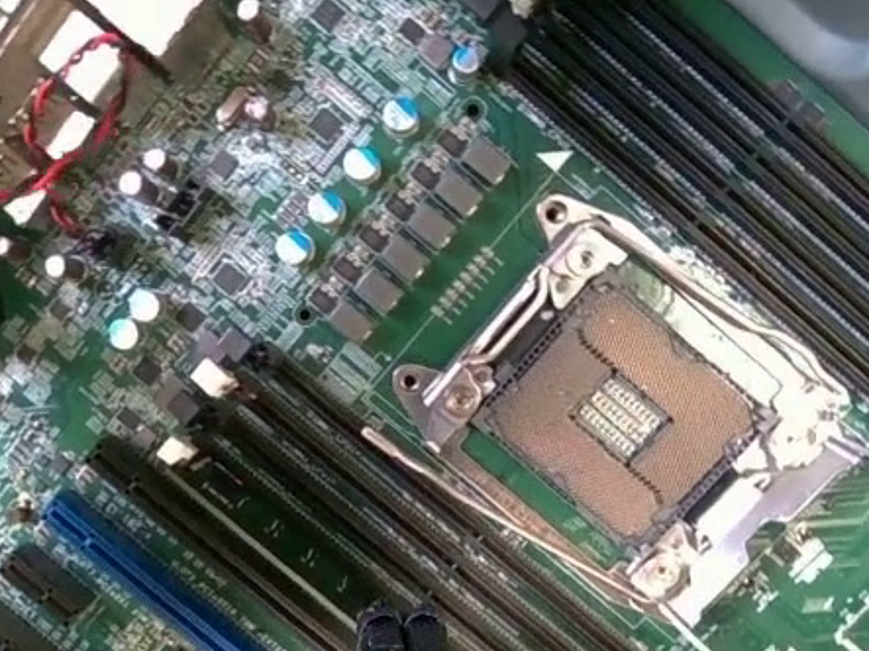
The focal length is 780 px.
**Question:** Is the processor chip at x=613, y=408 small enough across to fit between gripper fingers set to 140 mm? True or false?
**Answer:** true

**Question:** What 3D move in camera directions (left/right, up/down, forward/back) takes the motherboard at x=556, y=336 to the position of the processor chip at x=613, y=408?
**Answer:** 16 mm right, then 18 mm down, then 3 mm forward

